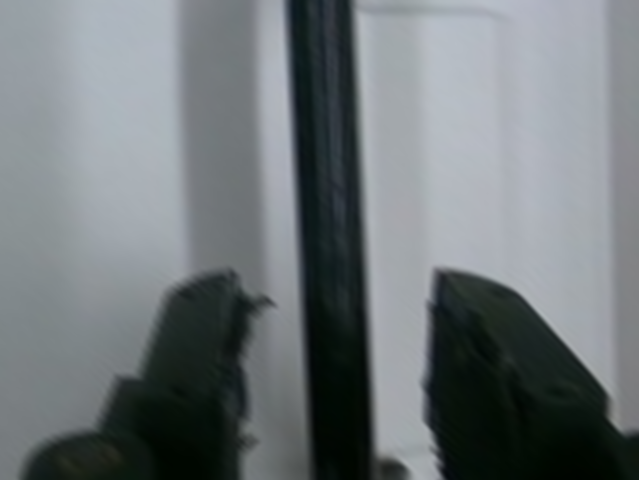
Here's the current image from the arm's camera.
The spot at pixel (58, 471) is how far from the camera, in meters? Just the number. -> 0.065
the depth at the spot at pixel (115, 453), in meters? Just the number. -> 0.068
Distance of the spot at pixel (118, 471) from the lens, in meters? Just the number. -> 0.065
